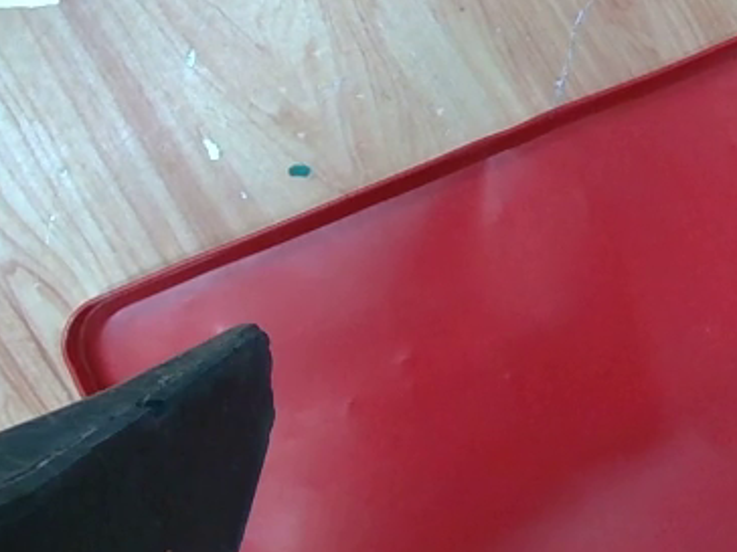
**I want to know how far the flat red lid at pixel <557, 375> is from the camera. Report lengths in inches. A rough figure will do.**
Maybe 10 in.

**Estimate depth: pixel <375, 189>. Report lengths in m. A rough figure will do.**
It's about 0.24 m away.

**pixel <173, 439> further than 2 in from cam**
yes

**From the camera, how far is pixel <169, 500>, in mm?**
It's 119 mm away.

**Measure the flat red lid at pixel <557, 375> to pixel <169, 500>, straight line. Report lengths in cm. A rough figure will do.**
It comes to 16 cm.

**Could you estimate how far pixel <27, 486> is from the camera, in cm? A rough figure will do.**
The depth is 9 cm.

